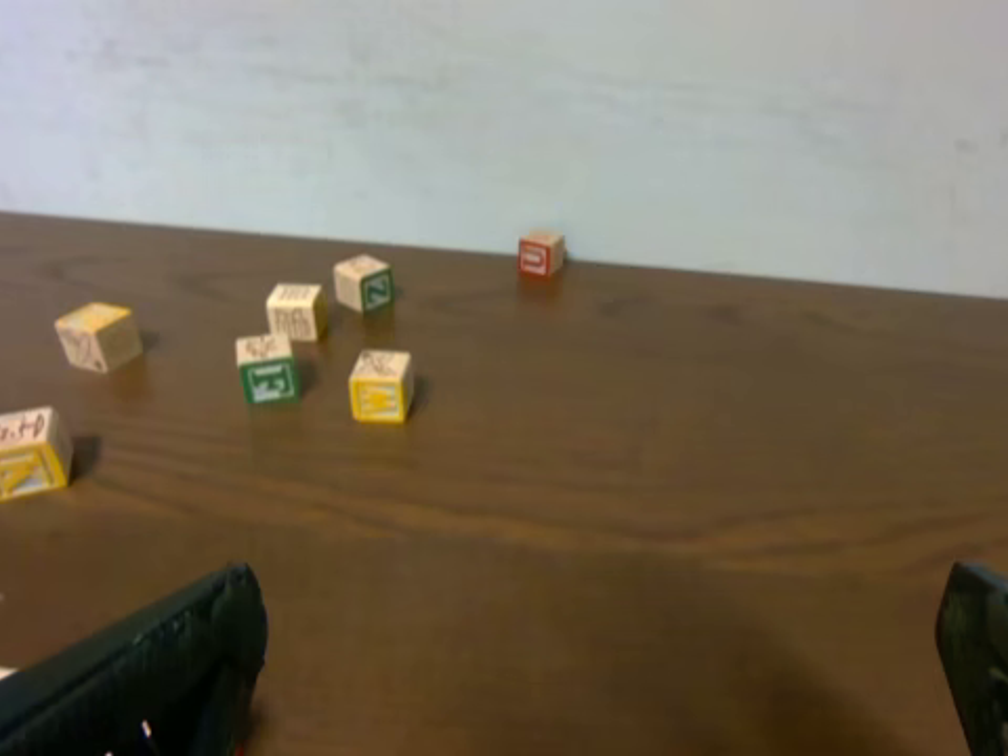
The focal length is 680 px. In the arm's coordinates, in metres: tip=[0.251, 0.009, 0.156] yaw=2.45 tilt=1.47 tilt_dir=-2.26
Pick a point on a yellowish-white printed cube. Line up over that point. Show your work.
Yellowish-white printed cube: at (19, 448)
Spot straight below the gripper: below the image
Gap right in the image ≈ -0.264 m
Gap up in the image ≈ 0.188 m
Image right, in the arm's axes = (cos(yaw), sin(yaw)) = (cos(2.45), sin(2.45)) = (-0.770, 0.638)
Image up, in the arm's axes = (-sin(yaw), cos(yaw)) = (-0.638, -0.770)
Move = gap right × image right + gap up × image up = -0.264 × (-0.770, 0.638) + 0.188 × (-0.638, -0.770) = (0.083, -0.313) m
Goal = tip + move = (0.251, 0.009) + (0.083, -0.313) = (0.334, -0.304) m
Length of the move = √(0.083² + (-0.313)²) = 0.324 m
Already lined up (within 0.02 m)? 0.324 ≥ 0.02, so no
